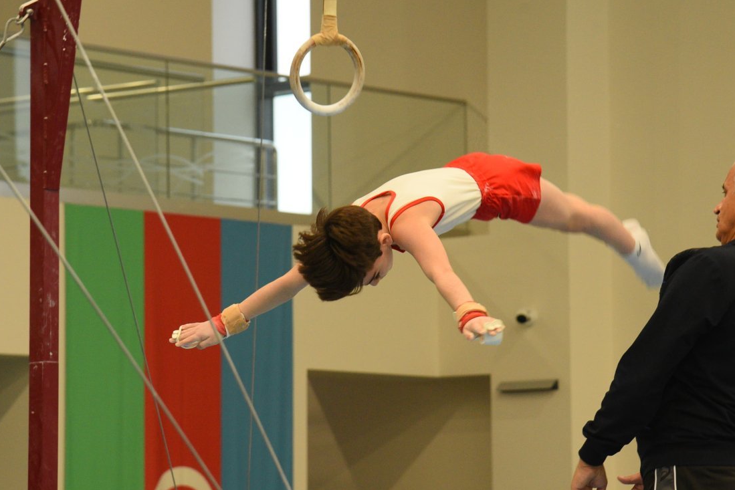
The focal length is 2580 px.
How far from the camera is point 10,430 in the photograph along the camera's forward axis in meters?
14.8

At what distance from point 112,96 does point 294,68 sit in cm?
690

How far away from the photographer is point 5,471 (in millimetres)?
14670

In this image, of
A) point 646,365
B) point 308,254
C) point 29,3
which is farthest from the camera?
point 29,3

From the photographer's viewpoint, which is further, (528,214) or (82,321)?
(82,321)

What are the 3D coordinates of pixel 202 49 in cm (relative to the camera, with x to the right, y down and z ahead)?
(-134, -158, 2093)

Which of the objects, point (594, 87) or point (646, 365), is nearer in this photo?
point (646, 365)

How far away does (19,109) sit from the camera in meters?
13.3

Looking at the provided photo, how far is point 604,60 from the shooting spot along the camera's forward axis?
56.8ft

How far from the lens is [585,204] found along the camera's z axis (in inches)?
344

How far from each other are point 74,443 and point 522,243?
4.30m

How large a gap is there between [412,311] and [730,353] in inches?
495

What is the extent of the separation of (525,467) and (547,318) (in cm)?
100

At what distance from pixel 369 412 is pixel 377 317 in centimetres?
251

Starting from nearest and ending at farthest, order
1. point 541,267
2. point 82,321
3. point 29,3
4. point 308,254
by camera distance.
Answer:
1. point 308,254
2. point 29,3
3. point 82,321
4. point 541,267

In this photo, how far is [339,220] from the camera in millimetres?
6682

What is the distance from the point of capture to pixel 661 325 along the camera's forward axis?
505 centimetres

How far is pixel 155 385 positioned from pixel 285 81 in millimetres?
2095

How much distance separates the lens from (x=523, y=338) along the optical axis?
17.1m

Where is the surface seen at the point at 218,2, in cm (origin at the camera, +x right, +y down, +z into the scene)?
(-126, -206, 2188)

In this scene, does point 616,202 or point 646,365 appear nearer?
point 646,365

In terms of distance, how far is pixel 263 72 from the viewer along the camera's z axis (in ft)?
49.5

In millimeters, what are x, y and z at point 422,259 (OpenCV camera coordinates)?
(147, 38, 6918)
